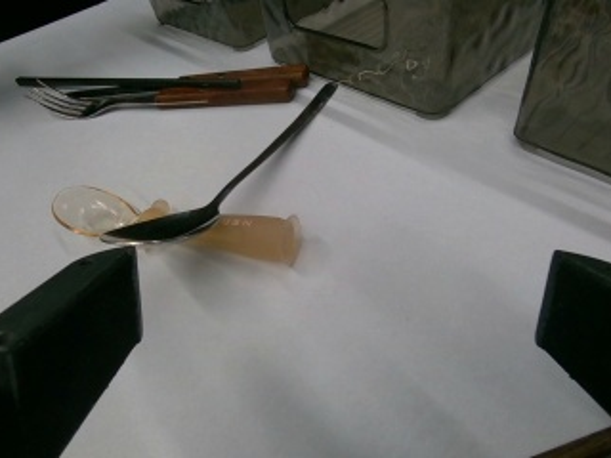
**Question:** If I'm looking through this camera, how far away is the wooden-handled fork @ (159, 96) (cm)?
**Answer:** 28.2 cm

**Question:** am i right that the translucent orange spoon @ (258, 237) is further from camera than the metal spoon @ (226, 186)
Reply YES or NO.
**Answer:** NO

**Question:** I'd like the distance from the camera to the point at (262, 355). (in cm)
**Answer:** 14.9 cm

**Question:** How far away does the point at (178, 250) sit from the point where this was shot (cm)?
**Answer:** 19.1 cm

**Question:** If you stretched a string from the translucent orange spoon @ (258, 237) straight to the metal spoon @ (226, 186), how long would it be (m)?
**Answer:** 0.045 m

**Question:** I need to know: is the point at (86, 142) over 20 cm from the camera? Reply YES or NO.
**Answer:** YES

